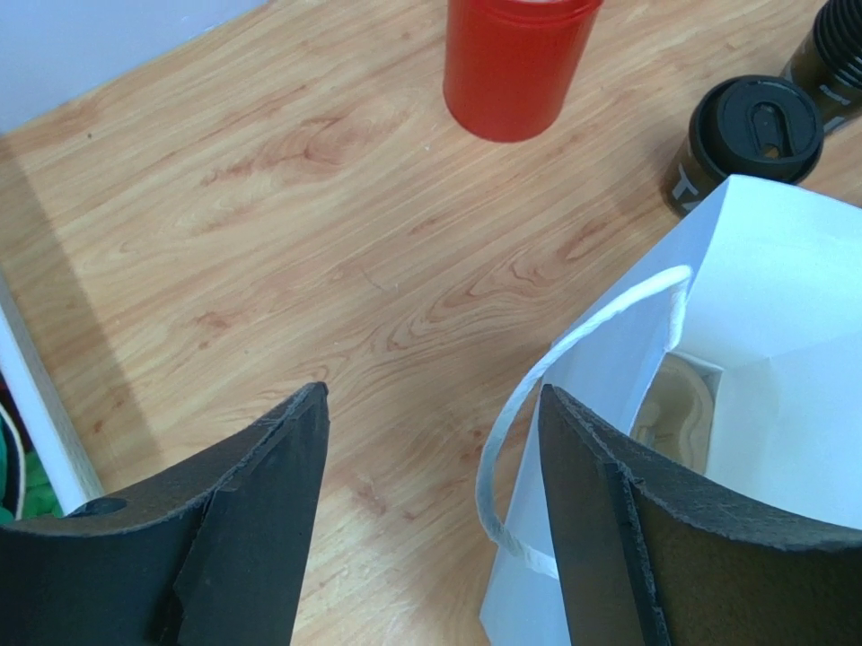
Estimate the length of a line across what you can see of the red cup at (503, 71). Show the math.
Actual size ≈ 10.2 cm
Opposite edges: (444, 71), (576, 71)
Size in the image = 576 - 444 = 132 px
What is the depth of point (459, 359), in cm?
45.2
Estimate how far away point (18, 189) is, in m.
0.476
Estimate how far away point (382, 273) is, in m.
0.467
